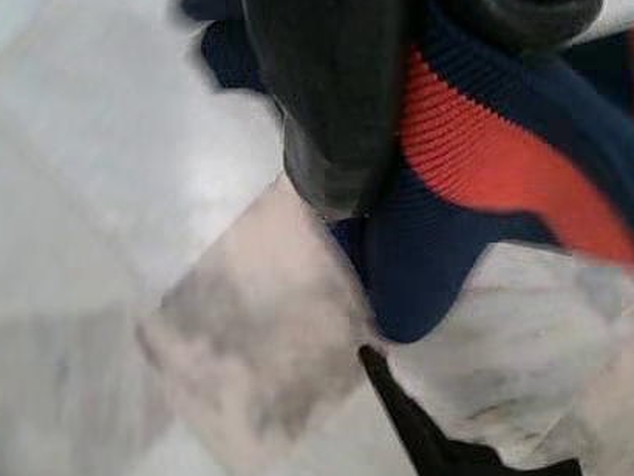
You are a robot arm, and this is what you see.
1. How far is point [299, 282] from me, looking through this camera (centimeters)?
~85.2 cm
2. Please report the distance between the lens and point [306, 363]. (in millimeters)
~897 mm
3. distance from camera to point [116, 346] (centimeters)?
~88.3 cm
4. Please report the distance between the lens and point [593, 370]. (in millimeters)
~938 mm
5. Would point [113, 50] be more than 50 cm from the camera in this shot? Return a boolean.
true
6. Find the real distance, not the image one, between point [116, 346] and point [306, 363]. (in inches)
~10.4 in
